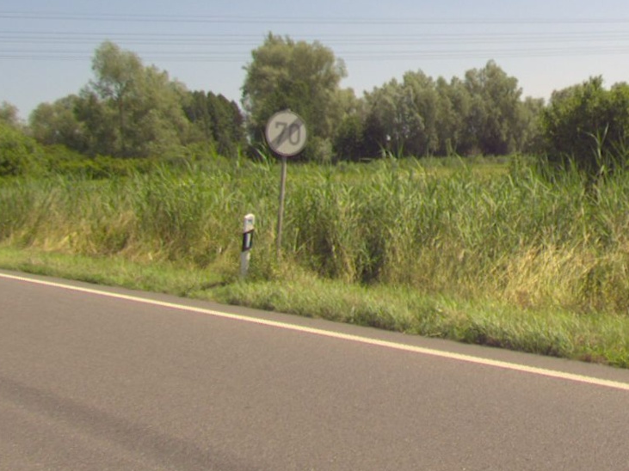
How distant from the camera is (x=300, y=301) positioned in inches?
397

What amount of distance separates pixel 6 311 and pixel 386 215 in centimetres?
483

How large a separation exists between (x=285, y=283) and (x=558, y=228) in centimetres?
374

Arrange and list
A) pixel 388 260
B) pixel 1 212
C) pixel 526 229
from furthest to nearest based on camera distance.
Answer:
pixel 1 212
pixel 388 260
pixel 526 229

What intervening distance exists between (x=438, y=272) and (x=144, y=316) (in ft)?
11.9

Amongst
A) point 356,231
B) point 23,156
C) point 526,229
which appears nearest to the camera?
point 526,229

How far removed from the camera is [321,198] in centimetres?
1500

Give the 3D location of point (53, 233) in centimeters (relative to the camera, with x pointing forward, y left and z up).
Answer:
(2075, 564, 9)

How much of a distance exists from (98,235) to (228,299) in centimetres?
829

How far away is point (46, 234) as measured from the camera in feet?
68.2

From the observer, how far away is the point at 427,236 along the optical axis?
13027 millimetres

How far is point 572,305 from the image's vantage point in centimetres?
929

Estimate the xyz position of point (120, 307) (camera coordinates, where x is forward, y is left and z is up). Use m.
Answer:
(11.13, 2.26, -0.82)

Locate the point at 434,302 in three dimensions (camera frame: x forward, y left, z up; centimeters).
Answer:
(952, -134, -72)

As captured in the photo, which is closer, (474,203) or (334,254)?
(474,203)

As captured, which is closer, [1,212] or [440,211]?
[440,211]

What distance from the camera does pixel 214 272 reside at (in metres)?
12.3

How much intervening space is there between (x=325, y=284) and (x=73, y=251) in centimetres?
830

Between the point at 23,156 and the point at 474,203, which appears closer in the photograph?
the point at 474,203

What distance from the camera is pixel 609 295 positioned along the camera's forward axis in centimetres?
881

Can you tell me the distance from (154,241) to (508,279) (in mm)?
8595

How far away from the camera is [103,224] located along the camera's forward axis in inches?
721

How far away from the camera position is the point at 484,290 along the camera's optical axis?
1060cm
